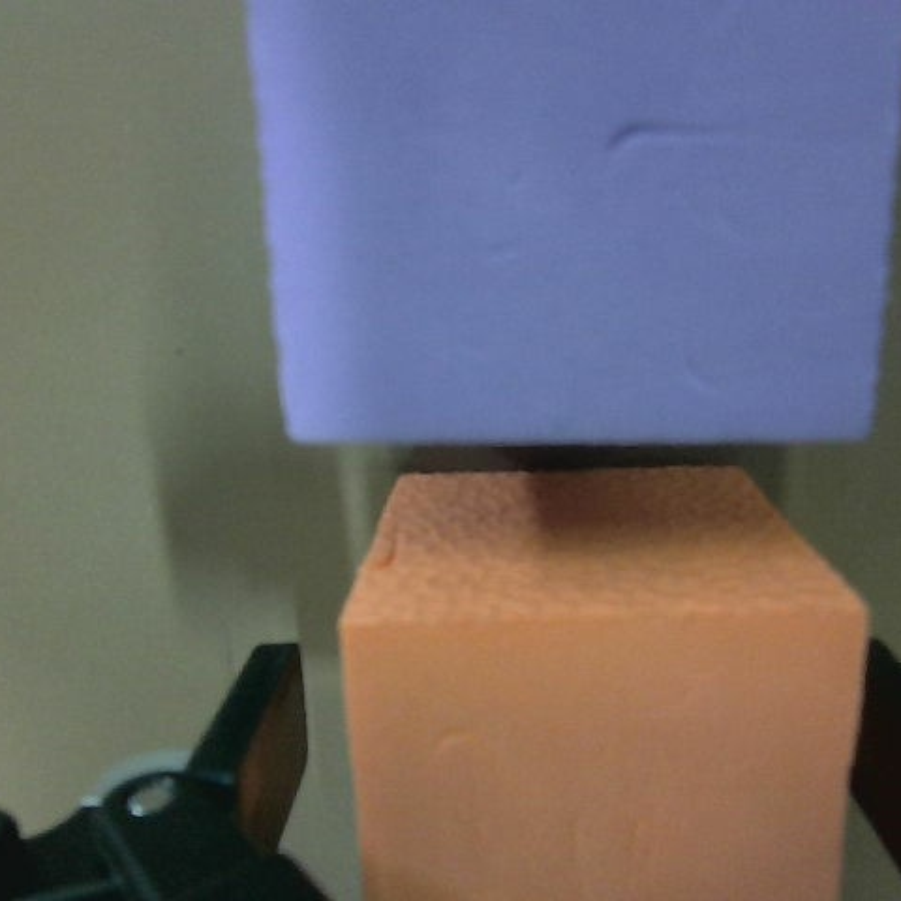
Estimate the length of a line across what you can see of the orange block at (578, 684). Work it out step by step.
True span ≈ 6.0 cm
Edges: (346, 684), (860, 684)
Span in the image = 860 - 346 = 514 px
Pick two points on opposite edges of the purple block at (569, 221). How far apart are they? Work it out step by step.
True span ≈ 5.8 cm
Edges: (267, 221), (890, 221)
Span in the image = 890 - 267 = 623 px
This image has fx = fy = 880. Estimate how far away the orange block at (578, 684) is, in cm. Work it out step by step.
Distance from the camera = focal length * true span / span in the image = 880 * 6.0 / 514 = 10.3 cm
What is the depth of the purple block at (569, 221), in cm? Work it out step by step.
Distance from the camera = focal length * true span / span in the image = 880 * 5.8 / 623 = 8.2 cm
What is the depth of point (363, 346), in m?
0.085
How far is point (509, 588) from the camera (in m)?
0.108
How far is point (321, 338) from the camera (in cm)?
8.4
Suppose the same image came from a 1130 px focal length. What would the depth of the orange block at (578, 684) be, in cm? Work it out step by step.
Distance from the camera = focal length * true span / span in the image = 1130 * 6.0 / 514 = 13.2 cm
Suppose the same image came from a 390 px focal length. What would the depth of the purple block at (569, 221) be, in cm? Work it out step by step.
Distance from the camera = focal length * true span / span in the image = 390 * 5.8 / 623 = 3.6 cm
